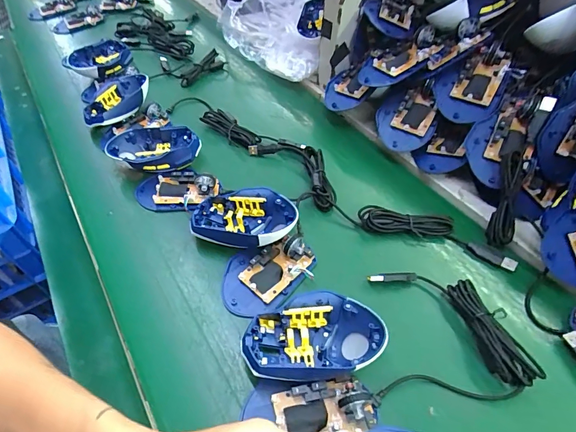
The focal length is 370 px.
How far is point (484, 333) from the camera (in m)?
0.327
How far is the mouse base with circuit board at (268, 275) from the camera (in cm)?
38.8
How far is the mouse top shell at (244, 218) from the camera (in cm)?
42.3
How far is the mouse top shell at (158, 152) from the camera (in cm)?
50.7
